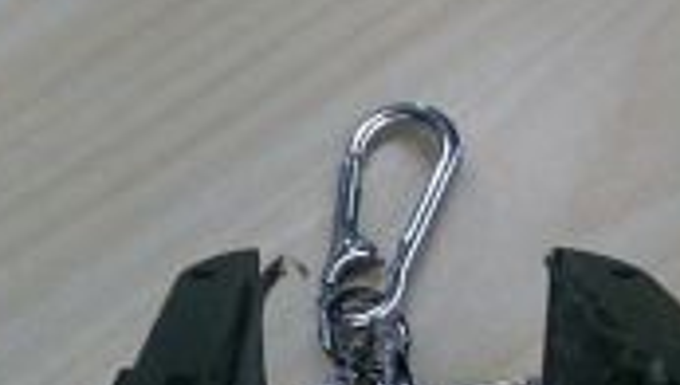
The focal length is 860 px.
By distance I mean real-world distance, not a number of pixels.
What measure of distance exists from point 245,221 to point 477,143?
49mm

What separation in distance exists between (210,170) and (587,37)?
84mm

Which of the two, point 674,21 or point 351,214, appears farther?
point 674,21

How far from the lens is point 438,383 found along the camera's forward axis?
152mm

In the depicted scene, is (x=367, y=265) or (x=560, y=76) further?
(x=560, y=76)

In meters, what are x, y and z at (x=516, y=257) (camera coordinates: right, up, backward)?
(0.034, -0.013, -0.162)

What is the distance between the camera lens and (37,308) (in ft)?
0.52

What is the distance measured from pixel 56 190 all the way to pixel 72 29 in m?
0.04

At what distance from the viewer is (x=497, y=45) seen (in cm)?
18.2

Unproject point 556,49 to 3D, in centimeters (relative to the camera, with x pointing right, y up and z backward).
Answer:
(4.5, 3.0, -18.1)

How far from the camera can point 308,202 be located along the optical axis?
0.549ft

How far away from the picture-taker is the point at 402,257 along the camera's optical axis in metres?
0.16

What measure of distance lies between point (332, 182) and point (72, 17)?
0.07m

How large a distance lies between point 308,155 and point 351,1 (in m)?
0.04

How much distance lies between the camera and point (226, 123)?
0.17 meters

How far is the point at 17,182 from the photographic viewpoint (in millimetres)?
170

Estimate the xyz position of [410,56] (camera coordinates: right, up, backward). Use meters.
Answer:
(0.015, 0.028, -0.181)

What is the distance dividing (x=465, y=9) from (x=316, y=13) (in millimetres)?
32

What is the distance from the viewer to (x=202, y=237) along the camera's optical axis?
0.540 feet

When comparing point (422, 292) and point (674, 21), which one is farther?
point (674, 21)

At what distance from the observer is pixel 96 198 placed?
0.552 ft
